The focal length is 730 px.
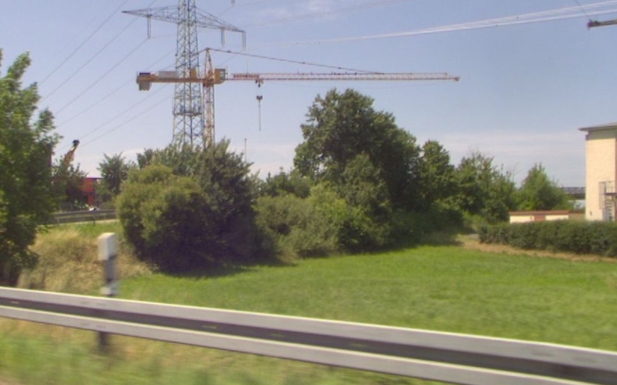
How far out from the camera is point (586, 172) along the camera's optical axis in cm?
6838

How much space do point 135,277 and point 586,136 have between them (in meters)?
45.6

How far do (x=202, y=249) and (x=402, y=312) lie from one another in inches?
925

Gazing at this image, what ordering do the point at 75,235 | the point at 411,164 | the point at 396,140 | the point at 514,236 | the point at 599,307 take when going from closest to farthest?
the point at 599,307 < the point at 75,235 < the point at 514,236 < the point at 396,140 < the point at 411,164

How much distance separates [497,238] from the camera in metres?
71.5

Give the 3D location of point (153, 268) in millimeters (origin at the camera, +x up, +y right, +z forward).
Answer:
(-4204, -8959, 41456)

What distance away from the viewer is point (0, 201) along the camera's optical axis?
2185 centimetres

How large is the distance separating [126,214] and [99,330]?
3601 centimetres

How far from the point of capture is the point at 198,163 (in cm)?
5048

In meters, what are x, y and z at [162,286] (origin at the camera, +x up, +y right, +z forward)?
(-4.63, -7.49, 36.88)

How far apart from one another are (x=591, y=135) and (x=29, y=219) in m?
54.0

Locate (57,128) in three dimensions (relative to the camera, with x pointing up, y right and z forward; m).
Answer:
(2.26, -9.15, 25.70)

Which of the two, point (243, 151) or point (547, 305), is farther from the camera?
point (243, 151)

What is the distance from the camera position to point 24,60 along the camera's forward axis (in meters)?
24.8

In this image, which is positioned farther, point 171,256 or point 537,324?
point 171,256

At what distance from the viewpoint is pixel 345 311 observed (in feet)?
79.0

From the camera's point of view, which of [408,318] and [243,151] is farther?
[243,151]

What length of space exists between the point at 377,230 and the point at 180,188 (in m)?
27.0

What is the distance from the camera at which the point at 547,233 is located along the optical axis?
219ft

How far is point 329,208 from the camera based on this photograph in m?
64.1

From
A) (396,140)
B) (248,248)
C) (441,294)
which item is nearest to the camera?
(441,294)

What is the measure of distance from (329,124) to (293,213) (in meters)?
12.5

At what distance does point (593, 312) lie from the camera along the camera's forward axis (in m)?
26.0
